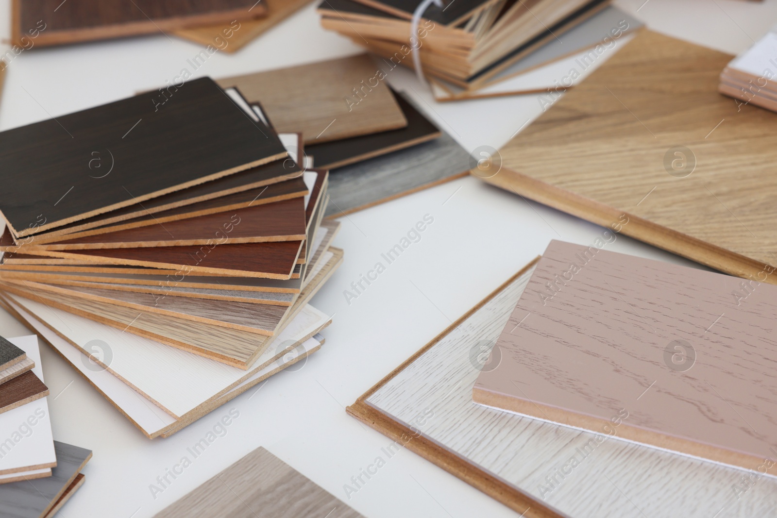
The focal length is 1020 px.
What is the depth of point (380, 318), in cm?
46.9
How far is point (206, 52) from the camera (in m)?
0.67
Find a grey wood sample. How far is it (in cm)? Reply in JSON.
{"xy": [395, 175], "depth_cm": 54.0}
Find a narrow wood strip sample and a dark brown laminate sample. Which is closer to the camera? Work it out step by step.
Narrow wood strip sample: pixel (194, 230), depth ≈ 44.8 cm
Dark brown laminate sample: pixel (375, 140), depth ≈ 54.9 cm
Depths: 44.8 < 54.9
Answer: narrow wood strip sample
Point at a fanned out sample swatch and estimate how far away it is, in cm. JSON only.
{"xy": [322, 99], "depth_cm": 56.9}
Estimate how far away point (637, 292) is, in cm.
43.1
